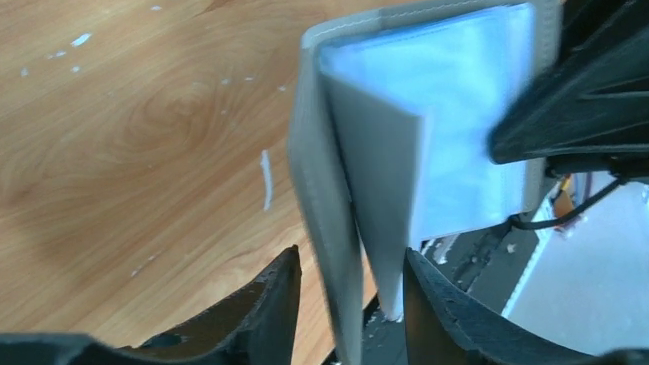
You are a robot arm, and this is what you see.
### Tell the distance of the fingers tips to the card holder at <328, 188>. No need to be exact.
1 in

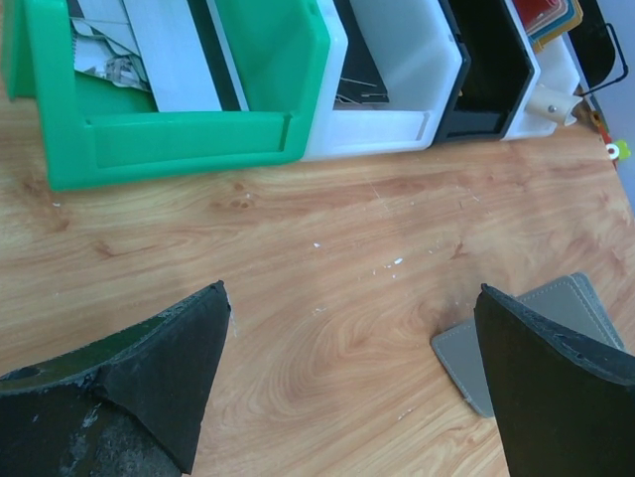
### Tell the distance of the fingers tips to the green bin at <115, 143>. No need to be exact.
4 in

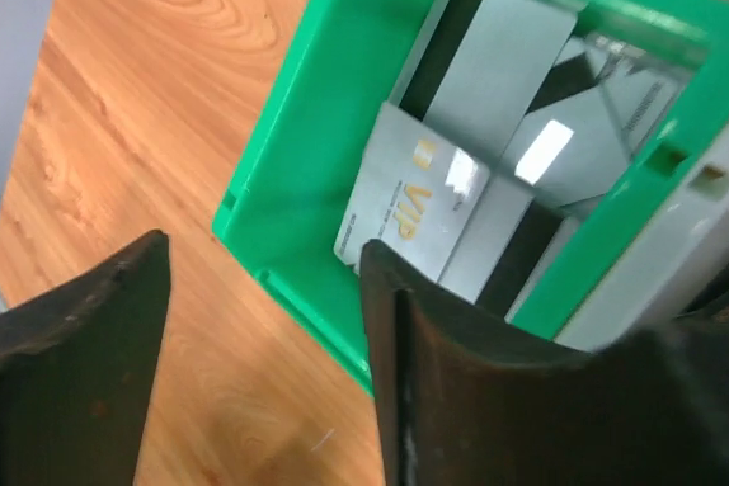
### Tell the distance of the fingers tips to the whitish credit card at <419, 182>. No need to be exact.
4 in

